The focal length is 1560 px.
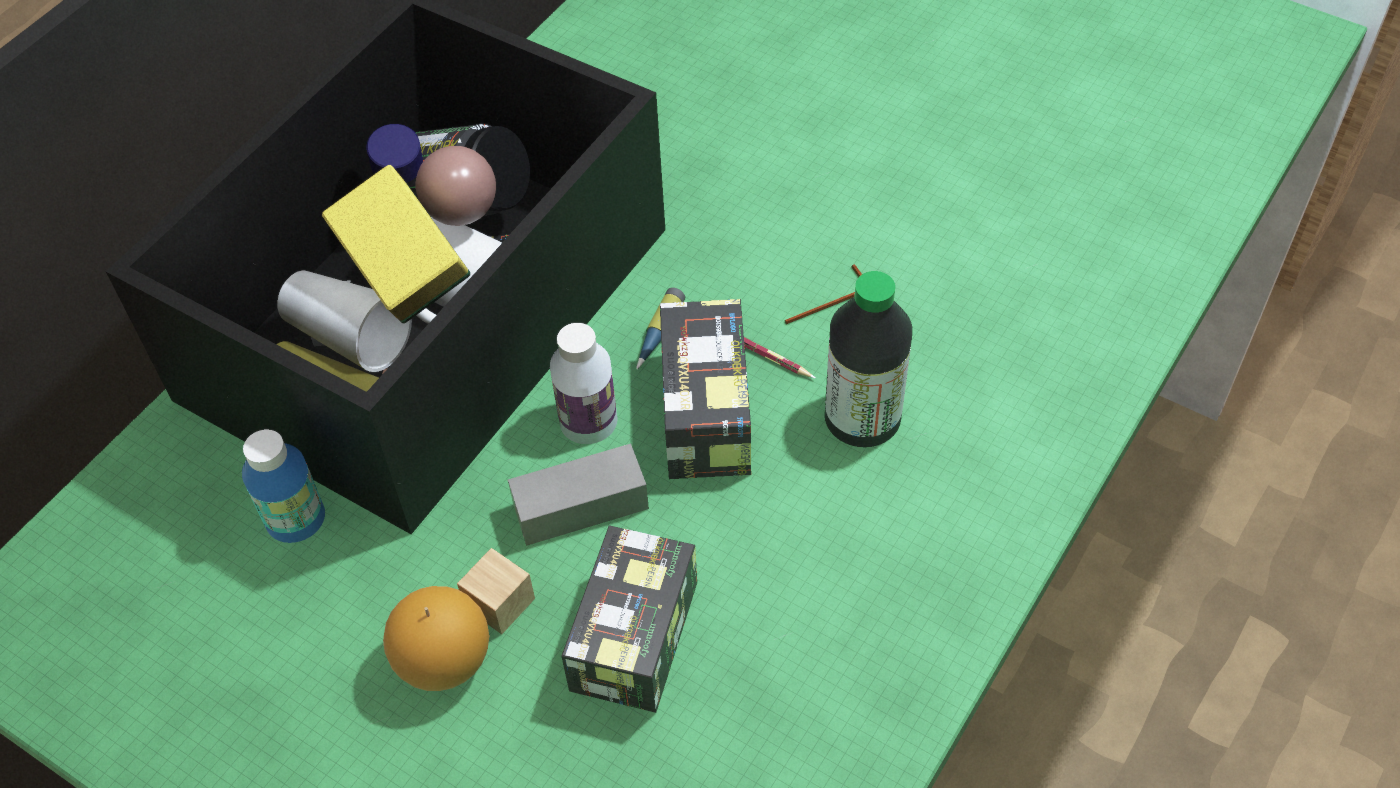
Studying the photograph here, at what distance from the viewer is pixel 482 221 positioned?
1.449 meters

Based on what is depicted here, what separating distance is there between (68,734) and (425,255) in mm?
446

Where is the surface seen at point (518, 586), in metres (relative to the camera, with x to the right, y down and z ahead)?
(-0.137, 0.145, 1.179)

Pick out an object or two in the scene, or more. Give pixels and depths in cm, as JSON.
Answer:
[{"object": "block", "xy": [578, 494], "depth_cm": 122.8}, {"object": "ball", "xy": [455, 185], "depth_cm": 128.0}]

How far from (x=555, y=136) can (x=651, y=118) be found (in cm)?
12.6

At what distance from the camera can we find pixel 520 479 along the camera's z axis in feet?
4.060

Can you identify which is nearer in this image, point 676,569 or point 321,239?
point 676,569

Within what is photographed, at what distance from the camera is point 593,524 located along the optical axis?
125.2cm

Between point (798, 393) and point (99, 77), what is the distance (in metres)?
0.690

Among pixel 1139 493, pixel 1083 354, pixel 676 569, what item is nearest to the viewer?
pixel 676 569

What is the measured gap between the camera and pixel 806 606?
1205mm

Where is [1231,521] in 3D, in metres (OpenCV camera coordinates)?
(0.690, 0.165, 2.027)

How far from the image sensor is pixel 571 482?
123.4 centimetres

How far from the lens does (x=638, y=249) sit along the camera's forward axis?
55.33 inches

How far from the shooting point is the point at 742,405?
4.043ft

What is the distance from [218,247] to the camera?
128.7cm

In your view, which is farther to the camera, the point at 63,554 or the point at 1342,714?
the point at 1342,714

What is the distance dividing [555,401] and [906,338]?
0.294 meters
